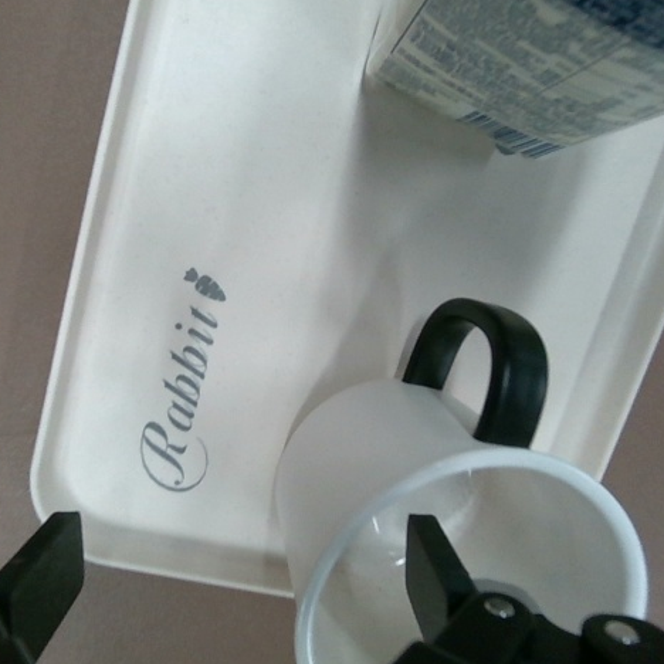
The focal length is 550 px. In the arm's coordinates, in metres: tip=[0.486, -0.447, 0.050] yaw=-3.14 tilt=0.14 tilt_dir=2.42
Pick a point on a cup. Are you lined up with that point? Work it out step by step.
Cup: pixel (388, 444)
Spot straight below the gripper: (238, 473)
Gap right in the picture ≈ 0.041 m
Gap up in the picture ≈ 0.033 m
Picture right, in the arm's axes = (cos(yaw), sin(yaw)) = (cos(-3.14), sin(-3.14)) = (-1.000, -0.002)
Picture up, in the arm's axes = (-sin(yaw), cos(yaw)) = (0.002, -1.000)
Move = gap right × picture right + gap up × picture up = 0.041 × (-1.000, -0.002) + 0.033 × (0.002, -1.000) = (-0.041, -0.033) m
Goal = tip + move = (0.486, -0.447) + (-0.041, -0.033) = (0.445, -0.480) m
Distance to move = √((-0.041)² + (-0.033)²) = 0.053 m
Lined up (within 0.02 m)? 0.053 ≥ 0.02, so no
